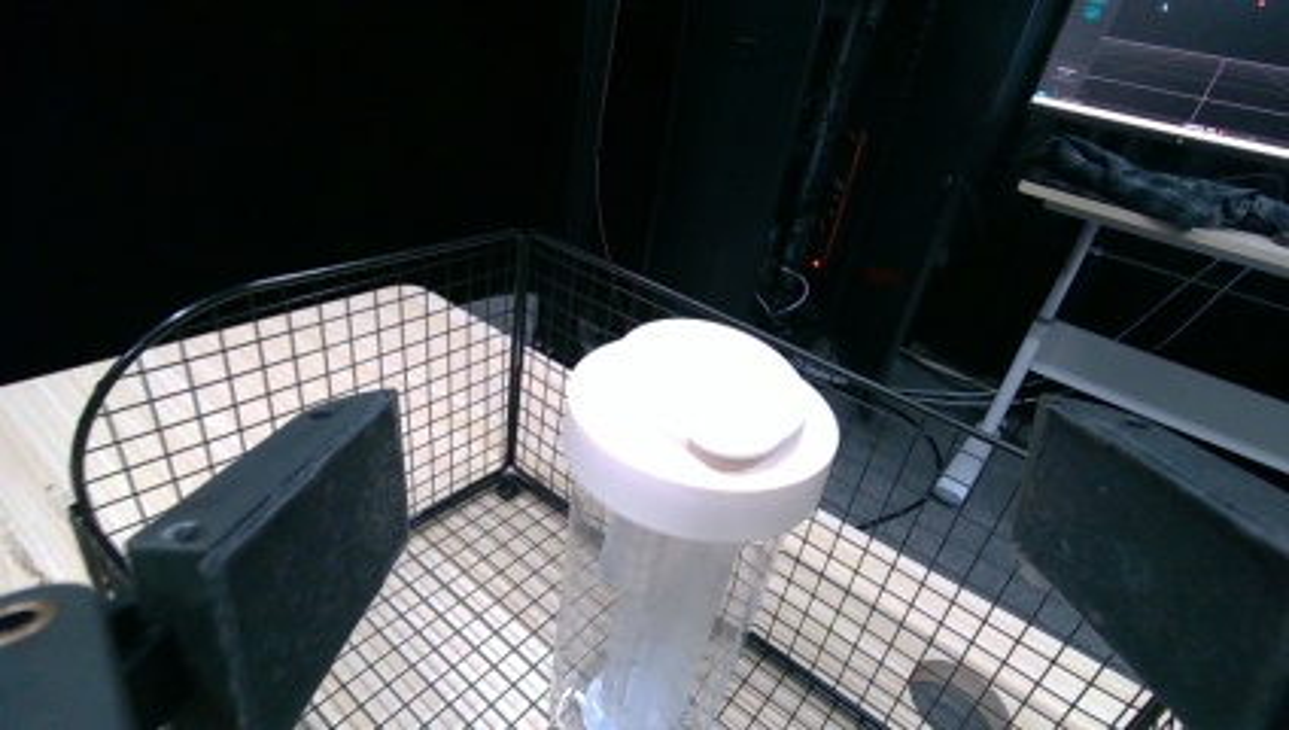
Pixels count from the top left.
<question>Quick one: is the white lid under 130 millimeters wide?</question>
<answer>Yes</answer>
<question>What depth would a depth sensor at the camera report for the white lid?</question>
<answer>Roughly 174 millimeters from the viewpoint.</answer>
